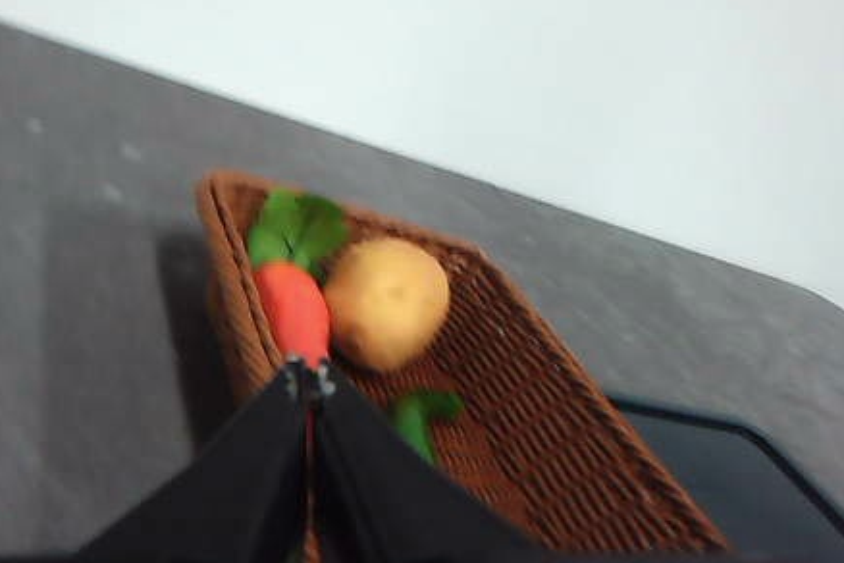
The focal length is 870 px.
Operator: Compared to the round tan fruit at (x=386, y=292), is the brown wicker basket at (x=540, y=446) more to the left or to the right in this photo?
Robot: right
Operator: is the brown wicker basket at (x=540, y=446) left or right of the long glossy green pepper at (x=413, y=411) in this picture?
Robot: right
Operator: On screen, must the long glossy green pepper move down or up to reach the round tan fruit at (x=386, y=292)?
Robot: up
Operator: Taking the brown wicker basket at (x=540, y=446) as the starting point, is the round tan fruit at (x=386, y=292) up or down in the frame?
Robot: up
